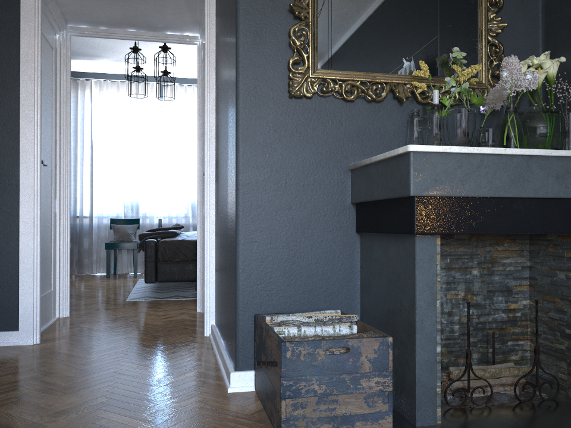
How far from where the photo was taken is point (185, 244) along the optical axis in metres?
5.13

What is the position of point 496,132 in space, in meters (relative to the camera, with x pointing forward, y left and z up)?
(2.27, -0.91, 0.35)

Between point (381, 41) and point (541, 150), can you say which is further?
point (381, 41)

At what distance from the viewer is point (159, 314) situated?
4147 millimetres

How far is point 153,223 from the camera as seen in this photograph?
7.67 metres

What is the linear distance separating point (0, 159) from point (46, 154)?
58cm

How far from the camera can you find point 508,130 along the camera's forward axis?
7.16 ft

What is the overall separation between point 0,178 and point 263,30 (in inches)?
73.6

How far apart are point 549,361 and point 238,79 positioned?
1.86m

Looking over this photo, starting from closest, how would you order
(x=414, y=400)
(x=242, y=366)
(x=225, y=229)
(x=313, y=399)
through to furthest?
(x=313, y=399)
(x=414, y=400)
(x=242, y=366)
(x=225, y=229)

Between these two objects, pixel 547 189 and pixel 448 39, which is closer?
pixel 547 189

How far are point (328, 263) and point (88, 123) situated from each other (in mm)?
6216

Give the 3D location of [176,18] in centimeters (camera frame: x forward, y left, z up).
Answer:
(391, 80, 145)

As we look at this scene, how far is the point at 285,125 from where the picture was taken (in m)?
2.30

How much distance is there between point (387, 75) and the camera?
7.80 feet

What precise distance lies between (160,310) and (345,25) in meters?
2.89

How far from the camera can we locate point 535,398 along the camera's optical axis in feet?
6.87

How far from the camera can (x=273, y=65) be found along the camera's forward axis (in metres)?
2.30

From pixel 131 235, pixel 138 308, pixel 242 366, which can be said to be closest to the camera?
pixel 242 366

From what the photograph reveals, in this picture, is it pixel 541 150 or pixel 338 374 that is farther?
pixel 541 150

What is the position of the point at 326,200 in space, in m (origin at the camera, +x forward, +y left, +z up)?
(2.34, -0.18, 0.06)

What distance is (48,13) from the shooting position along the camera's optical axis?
11.9ft

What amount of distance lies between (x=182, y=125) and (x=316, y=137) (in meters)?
5.82
